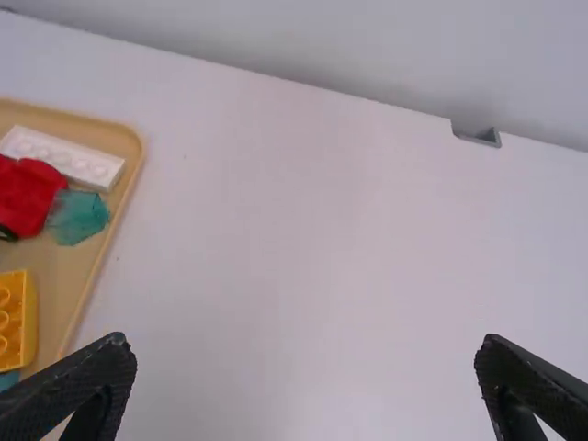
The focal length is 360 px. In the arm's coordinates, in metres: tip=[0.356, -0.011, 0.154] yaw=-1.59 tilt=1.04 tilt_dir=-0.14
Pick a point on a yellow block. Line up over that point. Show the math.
Yellow block: pixel (16, 320)
Spot straight below the gripper: (250, 415)
Offset right in the image: about -0.155 m
Offset up in the image: about 0.051 m
Image right, in the arm's axes = (cos(yaw), sin(yaw)) = (cos(-1.59), sin(-1.59)) = (-0.019, -1.000)
Image up, in the arm's axes = (-sin(yaw), cos(yaw)) = (1.000, -0.019)
Move = offset right * image right + offset up * image up = -0.155 * (-0.019, -1.000) + 0.051 * (1.000, -0.019) = (0.054, 0.154) m
New position = tip + move = (0.356, -0.011) + (0.054, 0.154) = (0.410, 0.143) m
Length of the move = sqrt(0.054^2 + 0.154^2) = 0.163 m
Lined up before the move (within 0.02 m)? 0.163 >= 0.02, so no
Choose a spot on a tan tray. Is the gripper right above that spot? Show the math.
Tan tray: pixel (78, 277)
Spot straight below the gripper: (250, 415)
Offset right in the image: about -0.137 m
Offset up in the image: about 0.090 m
Image right, in the arm's axes = (cos(yaw), sin(yaw)) = (cos(-1.59), sin(-1.59)) = (-0.019, -1.000)
Image up, in the arm's axes = (-sin(yaw), cos(yaw)) = (1.000, -0.019)
Move = offset right * image right + offset up * image up = -0.137 * (-0.019, -1.000) + 0.090 * (1.000, -0.019) = (0.093, 0.135) m
New position = tip + move = (0.356, -0.011) + (0.093, 0.135) = (0.449, 0.124) m
Length of the move = sqrt(0.093^2 + 0.135^2) = 0.164 m
Lined up (within 0.02 m)? 0.164 >= 0.02, so no
